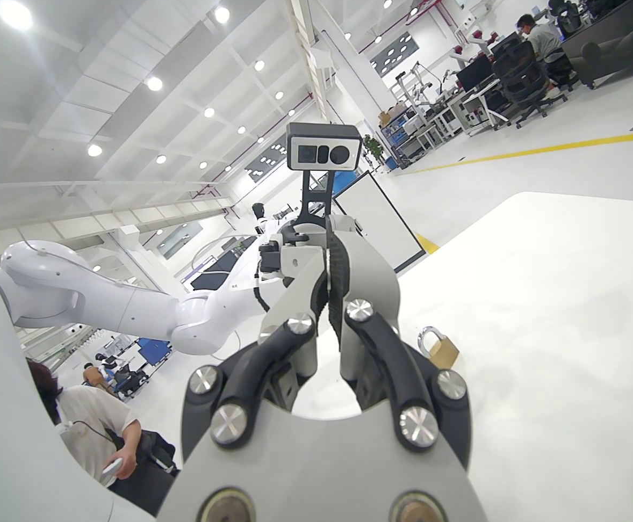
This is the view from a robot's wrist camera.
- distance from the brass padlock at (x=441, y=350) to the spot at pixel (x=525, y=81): 449 cm
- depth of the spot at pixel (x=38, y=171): 354 cm
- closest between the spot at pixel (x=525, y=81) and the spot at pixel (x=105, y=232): the spot at pixel (x=525, y=81)
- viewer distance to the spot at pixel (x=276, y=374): 8 cm
